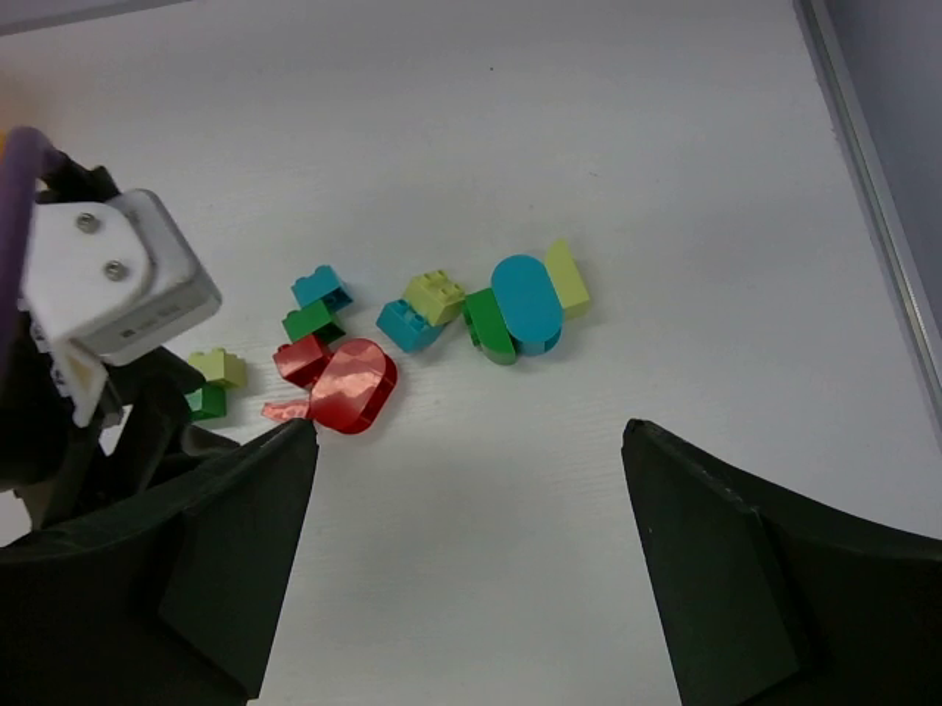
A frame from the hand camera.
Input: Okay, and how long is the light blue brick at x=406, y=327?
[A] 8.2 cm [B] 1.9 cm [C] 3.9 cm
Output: [C]
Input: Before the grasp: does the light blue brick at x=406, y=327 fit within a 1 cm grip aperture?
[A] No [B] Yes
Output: [A]
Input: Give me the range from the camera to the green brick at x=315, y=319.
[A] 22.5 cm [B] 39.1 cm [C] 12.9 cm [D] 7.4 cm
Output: [B]
